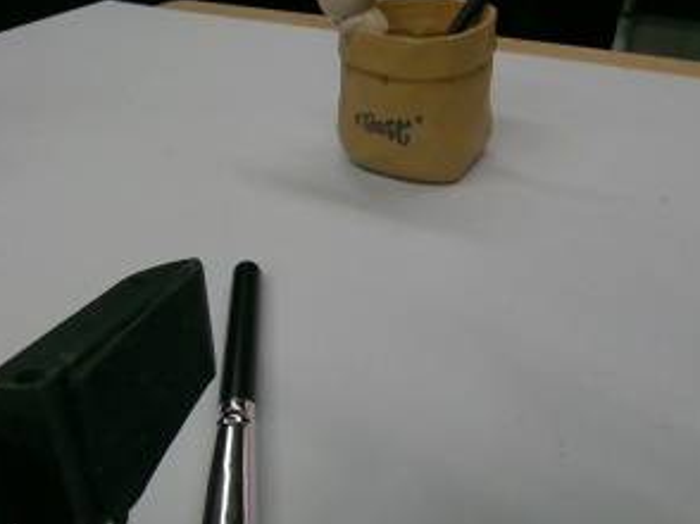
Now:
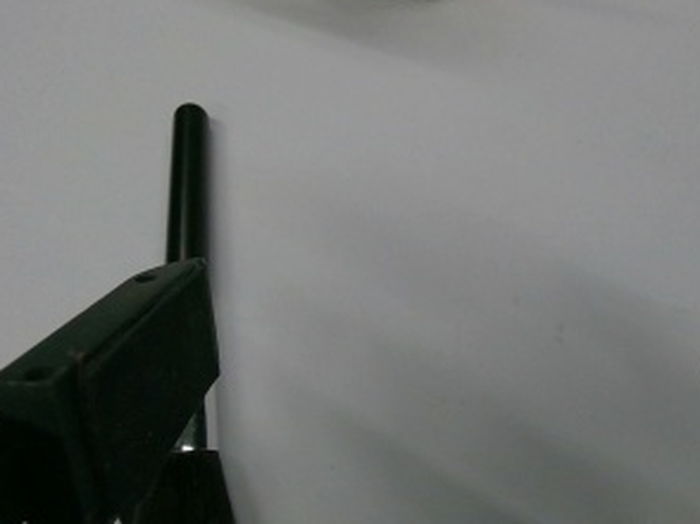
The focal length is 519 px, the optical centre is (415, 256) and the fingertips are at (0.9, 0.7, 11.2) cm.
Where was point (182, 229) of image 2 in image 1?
[235, 362]
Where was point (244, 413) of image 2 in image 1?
out of view
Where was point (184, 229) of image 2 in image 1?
[237, 362]
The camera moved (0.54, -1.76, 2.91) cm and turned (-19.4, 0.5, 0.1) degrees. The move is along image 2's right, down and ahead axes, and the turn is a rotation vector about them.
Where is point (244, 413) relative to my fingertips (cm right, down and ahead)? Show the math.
Same point in image 1: out of view, so can't triangulate
Depth: about 13.6 cm
Right of the camera = (x - centre x) * depth / focal length = (244 - 415) * 13.6 / 519 = -4.5 cm
Down from the camera = (y - centre y) * depth / focal length = (413 - 256) * 13.6 / 519 = 4.1 cm
From the fingertips = (right, down, depth) - fingertips = (-4.5, 4.1, 13.6) - (0.9, 0.7, 11.2) = (-5.4, 3.4, 2.4) cm
Is that point where the fingertips would close? no
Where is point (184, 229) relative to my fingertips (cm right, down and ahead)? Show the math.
Same point in image 1: (237, 362)
Lens distortion: small
With the camera's turn undone = (237, 362) rotated by (19.4, -0.5, -0.1) degrees = (234, 185)
Disparity in x = 234 - 184 = 50 px
Pixels from centre = 234 - 415 = -181 px
Depth = (focal length * move right - pixels from centre * move ahead) / disparity = (519 * 0.54 - (-181) * 2.91) / 50 = (280.26 - (-526.71)) / 50 = 806.97 / 50 = 16.1 cm
Right of the camera = (x - centre x) * depth / focal length = (184 - 415) * 16.1 / 519 = -7.2 cm
Down from the camera = (y - centre y) * depth / focal length = (229 - 256) * 16.1 / 519 = -0.8 cm
From the fingertips = (right, down, depth) - fingertips = (-7.2, -0.8, 16.1) - (0.9, 0.7, 11.2) = (-8.1, -1.5, 4.9) cm
Is that point where the fingertips would close? no
